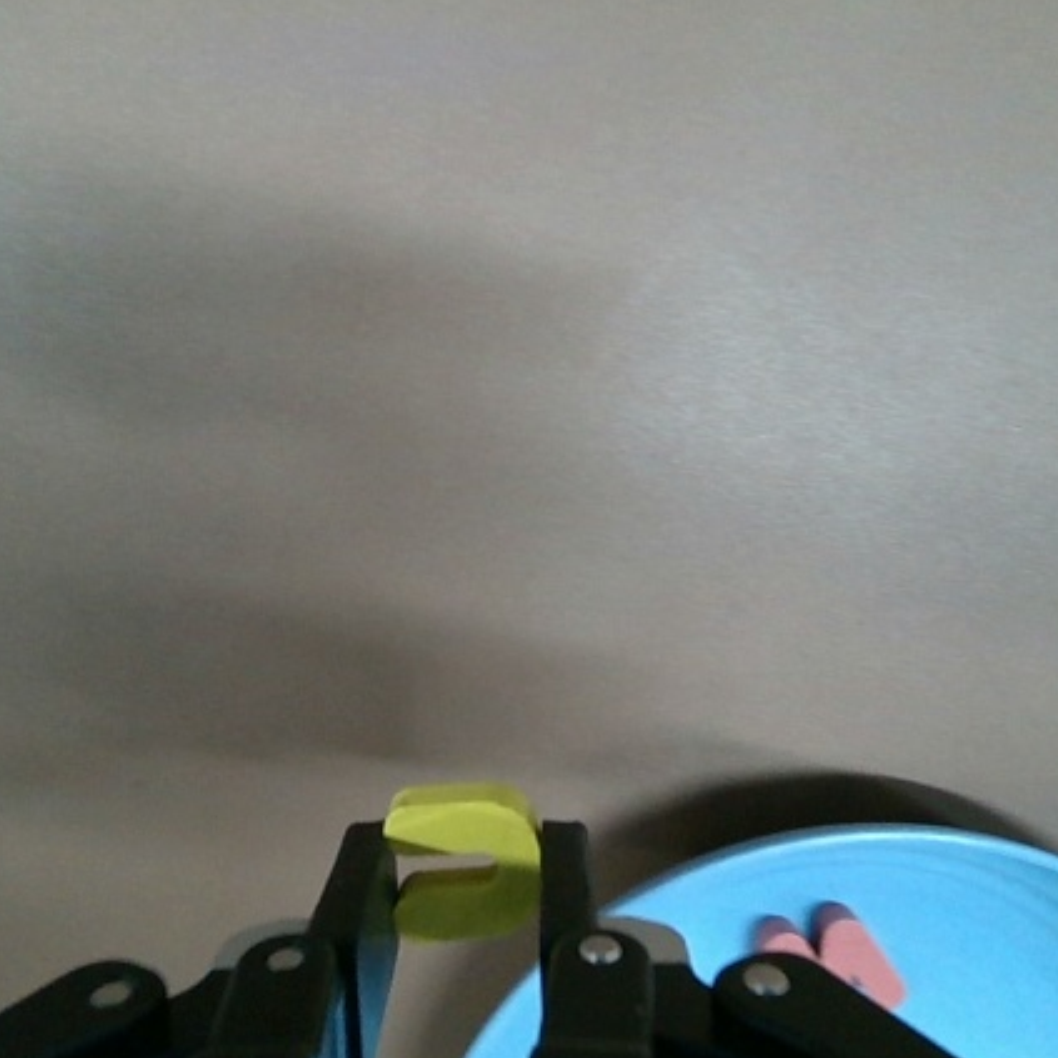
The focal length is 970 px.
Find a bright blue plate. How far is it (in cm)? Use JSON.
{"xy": [976, 979], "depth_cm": 22.9}
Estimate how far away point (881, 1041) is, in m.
0.098
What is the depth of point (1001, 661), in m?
0.220
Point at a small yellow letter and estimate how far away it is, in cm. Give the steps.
Position in the image: (461, 826)
Opposite edges: (456, 783), (471, 938)
Apparent size = sqrt((471 - 456)**2 + (938 - 783)**2) = 156 px
Physical size ~ 2.3 cm
Depth = focal length * physical size / apparent size = 970 * 2.3 / 156 = 14.3 cm
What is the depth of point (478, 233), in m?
0.201
